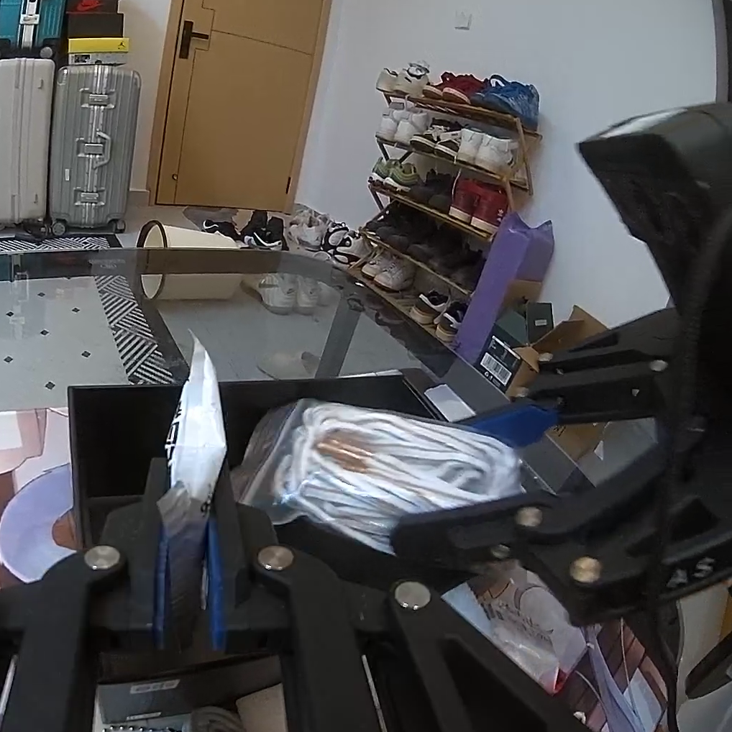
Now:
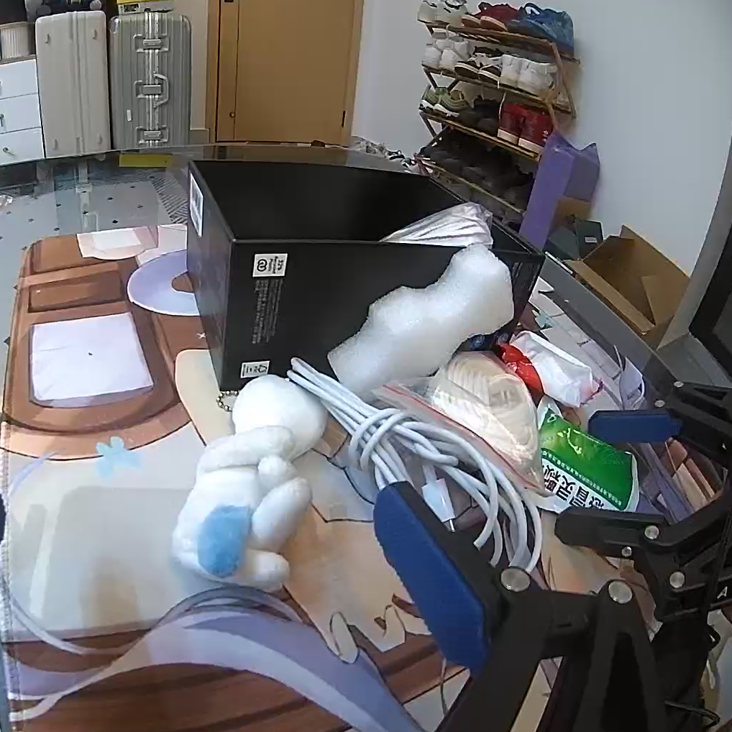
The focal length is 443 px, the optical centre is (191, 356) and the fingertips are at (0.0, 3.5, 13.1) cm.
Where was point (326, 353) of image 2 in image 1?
[233, 693]
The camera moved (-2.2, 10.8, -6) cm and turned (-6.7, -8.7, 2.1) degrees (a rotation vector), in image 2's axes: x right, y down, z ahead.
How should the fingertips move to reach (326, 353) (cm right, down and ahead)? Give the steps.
In image 1: (233, 693)
Lens distortion: too large to triangulate
Estimated depth ≈ 19.3 cm
Right of the camera ≈ 6.1 cm
Down from the camera ≈ -0.2 cm
Offset = (right, down, depth) - fingertips = (6.1, -0.2, 19.3) - (0.0, 3.5, 13.1) = (6.1, -3.7, 6.2) cm
Is that point where the fingertips would close? no
